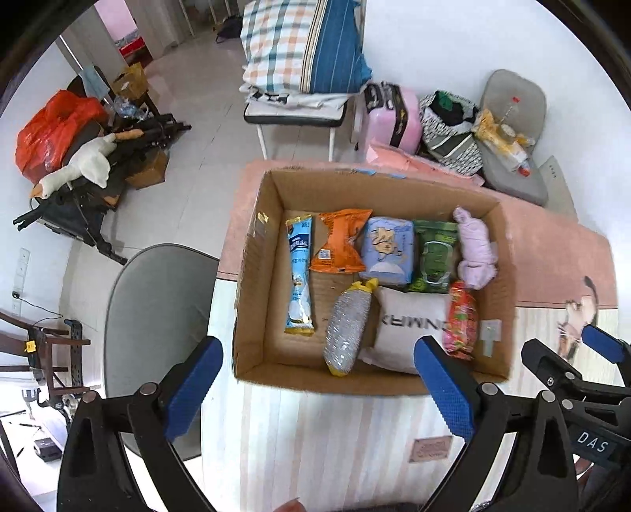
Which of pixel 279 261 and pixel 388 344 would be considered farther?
pixel 279 261

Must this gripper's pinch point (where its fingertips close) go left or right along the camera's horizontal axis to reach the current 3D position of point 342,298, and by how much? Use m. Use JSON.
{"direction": "right", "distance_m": 0.033}

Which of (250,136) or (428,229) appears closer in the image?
(428,229)

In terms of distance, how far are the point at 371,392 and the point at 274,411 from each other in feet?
0.570

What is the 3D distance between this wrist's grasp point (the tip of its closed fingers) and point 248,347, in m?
0.167

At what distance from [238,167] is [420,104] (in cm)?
103.1

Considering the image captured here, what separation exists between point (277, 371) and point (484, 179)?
103.4 cm

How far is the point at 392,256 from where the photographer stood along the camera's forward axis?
0.332 m

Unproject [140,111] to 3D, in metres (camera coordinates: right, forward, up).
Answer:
(-1.260, 1.103, 1.120)

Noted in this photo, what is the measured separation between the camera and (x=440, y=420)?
0.292 m

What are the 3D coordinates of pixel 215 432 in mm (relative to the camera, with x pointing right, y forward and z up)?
(-163, 298, -265)

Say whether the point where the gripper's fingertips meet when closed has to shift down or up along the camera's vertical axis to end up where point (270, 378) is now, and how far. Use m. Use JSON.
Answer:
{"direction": "down", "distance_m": 0.087}

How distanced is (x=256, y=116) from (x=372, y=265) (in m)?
0.871

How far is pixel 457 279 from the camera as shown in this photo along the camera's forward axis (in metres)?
0.303

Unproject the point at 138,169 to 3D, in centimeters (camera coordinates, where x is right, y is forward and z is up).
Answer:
(-121.1, 120.8, 67.0)

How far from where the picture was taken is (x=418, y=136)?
79.2cm

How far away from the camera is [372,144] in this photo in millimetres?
840

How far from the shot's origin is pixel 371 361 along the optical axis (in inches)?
11.79

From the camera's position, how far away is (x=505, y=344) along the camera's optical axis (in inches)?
9.09

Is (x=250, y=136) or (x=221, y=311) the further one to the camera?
(x=250, y=136)

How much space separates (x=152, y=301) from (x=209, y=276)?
129 millimetres

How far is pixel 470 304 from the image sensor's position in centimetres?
28.7

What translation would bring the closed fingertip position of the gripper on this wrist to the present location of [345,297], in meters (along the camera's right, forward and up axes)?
(0.037, 0.176, -0.003)

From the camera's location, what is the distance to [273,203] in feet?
1.064

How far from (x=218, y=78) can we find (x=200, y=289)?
2341mm
